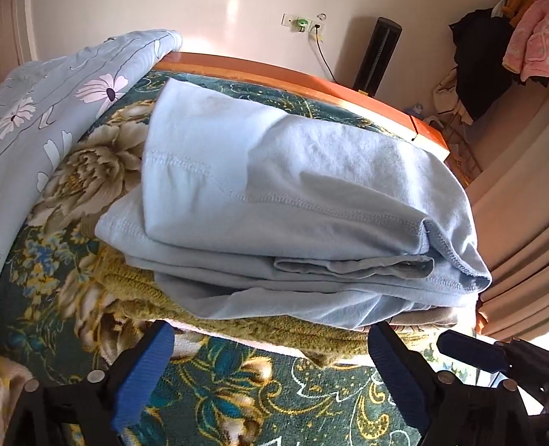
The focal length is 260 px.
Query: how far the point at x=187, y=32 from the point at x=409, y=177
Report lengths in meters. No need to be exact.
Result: Approx. 1.76 m.
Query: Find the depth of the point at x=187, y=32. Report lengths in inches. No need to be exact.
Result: Approx. 50 in.
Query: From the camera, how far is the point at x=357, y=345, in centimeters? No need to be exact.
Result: Approx. 16 cm.
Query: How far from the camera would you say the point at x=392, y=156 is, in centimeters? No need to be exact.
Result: Approx. 19 cm.
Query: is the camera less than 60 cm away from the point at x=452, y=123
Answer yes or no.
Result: No.
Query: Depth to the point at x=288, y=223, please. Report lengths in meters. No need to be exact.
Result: Approx. 0.13 m.
